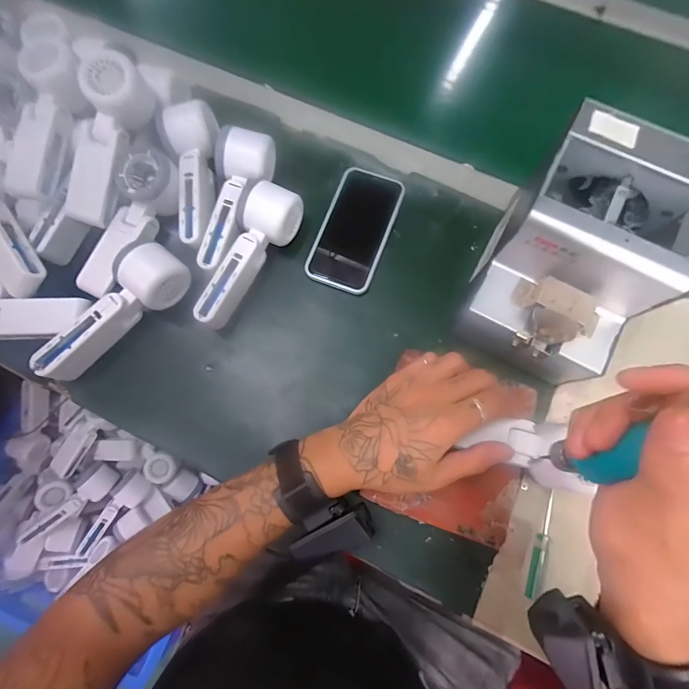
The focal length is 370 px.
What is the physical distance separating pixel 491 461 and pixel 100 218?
0.436 metres

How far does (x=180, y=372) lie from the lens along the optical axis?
382mm

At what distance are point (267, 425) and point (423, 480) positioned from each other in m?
0.179

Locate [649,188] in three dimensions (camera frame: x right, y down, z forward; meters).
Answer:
(0.243, -0.124, 0.296)

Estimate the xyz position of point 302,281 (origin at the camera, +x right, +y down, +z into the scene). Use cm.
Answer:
(-4.6, -6.9, 40.5)

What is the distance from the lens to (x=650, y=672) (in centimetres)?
20.2

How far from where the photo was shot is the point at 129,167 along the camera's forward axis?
0.375 m

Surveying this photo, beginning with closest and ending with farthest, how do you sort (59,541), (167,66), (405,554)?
(405,554), (167,66), (59,541)

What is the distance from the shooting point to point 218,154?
38.8 cm

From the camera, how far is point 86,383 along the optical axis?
0.367m

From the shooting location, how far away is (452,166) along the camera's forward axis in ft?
1.497

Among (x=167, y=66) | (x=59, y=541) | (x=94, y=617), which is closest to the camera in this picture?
(x=94, y=617)

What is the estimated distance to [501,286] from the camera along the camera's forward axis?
32.8cm

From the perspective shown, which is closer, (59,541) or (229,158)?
(229,158)

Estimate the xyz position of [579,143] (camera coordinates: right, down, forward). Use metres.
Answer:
(0.187, -0.160, 0.296)

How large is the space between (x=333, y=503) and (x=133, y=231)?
333 mm

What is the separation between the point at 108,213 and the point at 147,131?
0.094m

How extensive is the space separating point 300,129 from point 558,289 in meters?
0.344

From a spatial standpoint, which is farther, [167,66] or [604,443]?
[167,66]

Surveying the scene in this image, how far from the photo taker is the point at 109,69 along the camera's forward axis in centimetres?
36.1

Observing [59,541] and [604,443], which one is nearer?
[604,443]

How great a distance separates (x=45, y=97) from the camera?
0.367 metres

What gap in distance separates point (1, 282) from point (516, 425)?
49.2cm
